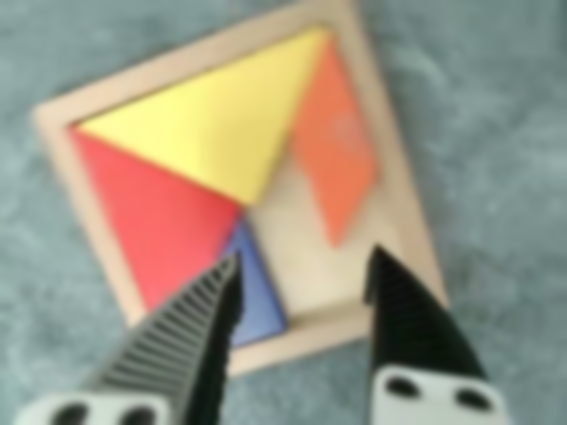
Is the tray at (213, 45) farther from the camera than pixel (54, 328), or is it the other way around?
pixel (54, 328)
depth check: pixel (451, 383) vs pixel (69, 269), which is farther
pixel (69, 269)
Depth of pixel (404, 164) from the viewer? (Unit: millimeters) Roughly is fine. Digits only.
147
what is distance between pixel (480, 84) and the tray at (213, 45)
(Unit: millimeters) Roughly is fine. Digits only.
98
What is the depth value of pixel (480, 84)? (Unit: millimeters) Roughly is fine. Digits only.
147
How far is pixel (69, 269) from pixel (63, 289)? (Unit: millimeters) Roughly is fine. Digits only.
9
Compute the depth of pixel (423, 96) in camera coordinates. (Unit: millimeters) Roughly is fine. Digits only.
148
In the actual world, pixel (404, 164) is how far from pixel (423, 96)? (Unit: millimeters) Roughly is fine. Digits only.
26
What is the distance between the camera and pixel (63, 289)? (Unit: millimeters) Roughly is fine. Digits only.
165
